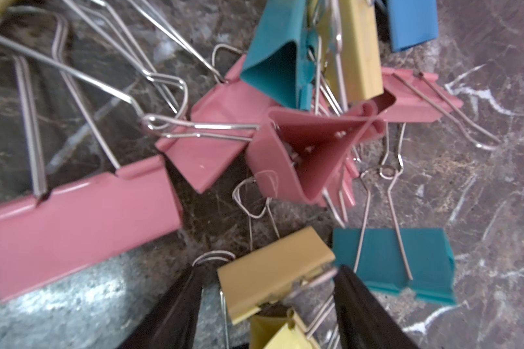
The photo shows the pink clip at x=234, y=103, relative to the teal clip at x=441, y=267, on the left.
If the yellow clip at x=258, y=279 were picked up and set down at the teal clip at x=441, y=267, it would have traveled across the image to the right.
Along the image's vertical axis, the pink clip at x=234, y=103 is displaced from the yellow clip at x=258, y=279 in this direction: up.
